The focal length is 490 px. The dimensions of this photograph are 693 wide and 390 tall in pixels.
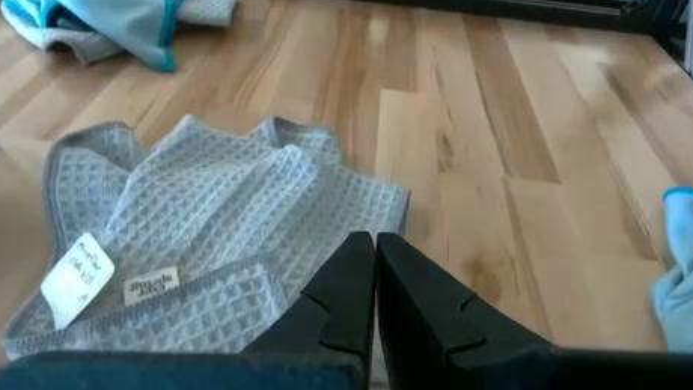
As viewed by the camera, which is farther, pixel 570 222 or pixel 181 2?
pixel 181 2

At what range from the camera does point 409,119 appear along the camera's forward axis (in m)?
0.391

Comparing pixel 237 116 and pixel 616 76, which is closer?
pixel 237 116

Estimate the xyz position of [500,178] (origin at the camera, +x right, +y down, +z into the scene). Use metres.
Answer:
(0.109, -0.012, 0.347)

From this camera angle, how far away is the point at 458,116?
40.2 cm

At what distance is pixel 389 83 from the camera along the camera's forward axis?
0.432 meters

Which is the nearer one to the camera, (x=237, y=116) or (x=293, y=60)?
(x=237, y=116)

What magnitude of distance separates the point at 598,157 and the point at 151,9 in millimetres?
397

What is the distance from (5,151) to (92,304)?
17.2cm

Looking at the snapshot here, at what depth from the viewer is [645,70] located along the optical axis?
50.1 cm

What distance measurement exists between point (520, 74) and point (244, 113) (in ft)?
0.880

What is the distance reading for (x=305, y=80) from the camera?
42.3 cm

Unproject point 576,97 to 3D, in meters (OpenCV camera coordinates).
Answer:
(0.210, -0.090, 0.447)

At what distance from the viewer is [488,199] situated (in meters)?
0.329

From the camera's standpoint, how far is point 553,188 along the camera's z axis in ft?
1.128

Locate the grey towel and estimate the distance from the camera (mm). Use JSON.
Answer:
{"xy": [202, 244], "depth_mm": 244}

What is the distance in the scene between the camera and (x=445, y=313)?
0.225ft

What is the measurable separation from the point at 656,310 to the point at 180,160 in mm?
274
